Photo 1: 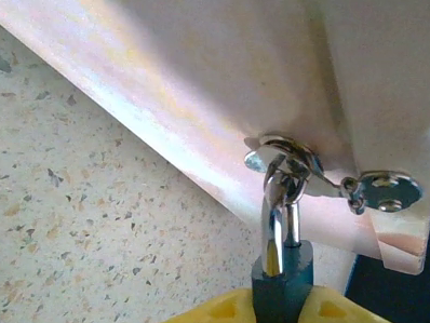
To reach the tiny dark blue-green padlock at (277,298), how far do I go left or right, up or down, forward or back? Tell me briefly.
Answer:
0mm to the right, 16mm up and 11mm back to reach the tiny dark blue-green padlock at (277,298).
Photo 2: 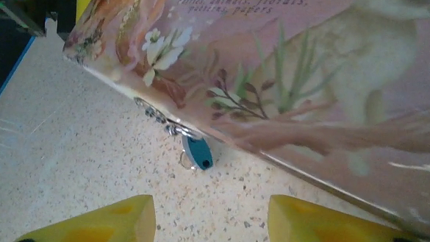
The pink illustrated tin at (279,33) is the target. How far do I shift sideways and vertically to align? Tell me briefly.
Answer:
Move 23mm to the right and 50mm up to align with the pink illustrated tin at (279,33).
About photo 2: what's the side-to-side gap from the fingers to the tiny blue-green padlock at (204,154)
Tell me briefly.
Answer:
4mm to the left, more or less.
